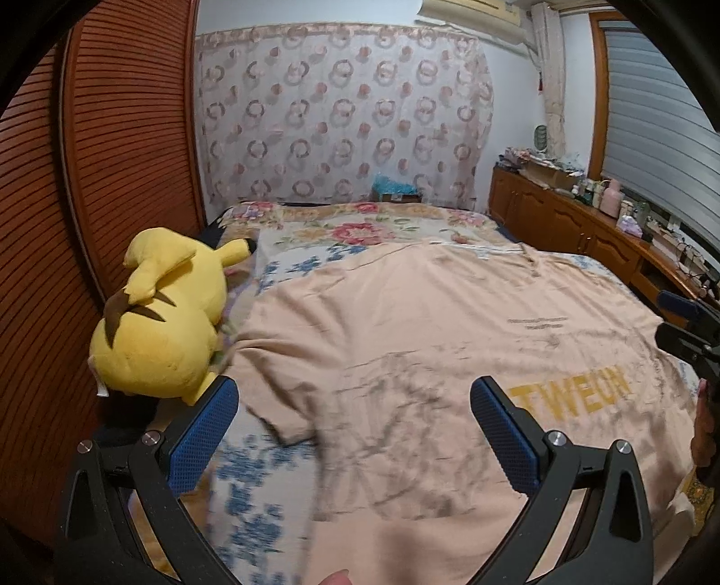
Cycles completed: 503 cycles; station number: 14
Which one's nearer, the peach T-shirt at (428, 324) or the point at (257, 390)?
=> point at (257, 390)
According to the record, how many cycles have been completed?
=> 503 cycles
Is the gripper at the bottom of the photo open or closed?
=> It is open.
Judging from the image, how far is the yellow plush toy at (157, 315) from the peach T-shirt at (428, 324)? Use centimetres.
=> 41.1
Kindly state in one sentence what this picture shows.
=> The picture shows a bedroom in which a peach T-shirt is laid out on a bed beside a yellow plush toy, viewed from behind a gripper.
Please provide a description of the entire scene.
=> A peach T-shirt with yellow lettering is spread out on a bed with floral bedding, and a yellow plush toy lies to its left. A patterned curtain hangs at the back of the room, with reddish-brown slatted doors on the left and a wooden cabinet covered with assorted items on the right. The jaws of a gripper are visible in the foreground, and part of another device is visible at the right edge.
